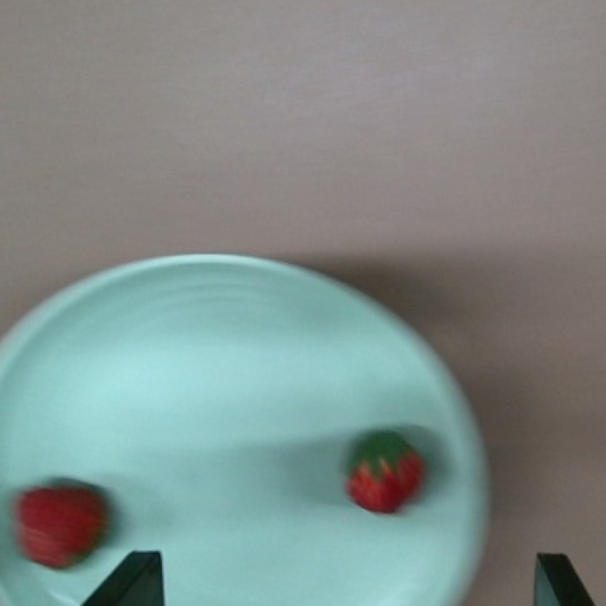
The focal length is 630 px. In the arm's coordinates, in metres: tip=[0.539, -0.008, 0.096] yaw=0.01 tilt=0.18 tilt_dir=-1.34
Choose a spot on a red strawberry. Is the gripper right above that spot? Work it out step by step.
Red strawberry: pixel (388, 467)
Spot straight below the gripper: (355, 416)
Gap right in the image ≈ 0.012 m
Gap up in the image ≈ -0.012 m
Image right, in the arm's axes = (cos(yaw), sin(yaw)) = (cos(0.01), sin(0.01)) = (1.000, 0.010)
Image up, in the arm's axes = (-sin(yaw), cos(yaw)) = (-0.010, 1.000)
Move = gap right × image right + gap up × image up = 0.012 × (1.000, 0.010) + (-0.012) × (-0.010, 1.000) = (0.012, -0.012) m
Target = tip + move = (0.539, -0.008) + (0.012, -0.012) = (0.551, -0.020) m
Length of the move = √(0.012² + (-0.012)²) = 0.017 m
Lined up (within 0.02 m)? 0.017 < 0.02, so yes
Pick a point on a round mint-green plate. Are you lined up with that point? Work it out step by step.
Round mint-green plate: pixel (200, 386)
Spot straight below the gripper: (355, 416)
Gap right in the image ≈ -0.063 m
Gap up in the image ≈ 0.015 m
Image right, in the arm's axes = (cos(yaw), sin(yaw)) = (cos(0.01), sin(0.01)) = (1.000, 0.010)
Image up, in the arm's axes = (-sin(yaw), cos(yaw)) = (-0.010, 1.000)
Move = gap right × image right + gap up × image up = -0.063 × (1.000, 0.010) + 0.015 × (-0.010, 1.000) = (-0.063, 0.014) m
Target = tip + move = (0.539, -0.008) + (-0.063, 0.014) = (0.476, 0.006) m
Length of the move = √((-0.063)² + 0.014²) = 0.065 m
Lined up (within 0.02 m)? 0.065 ≥ 0.02, so no
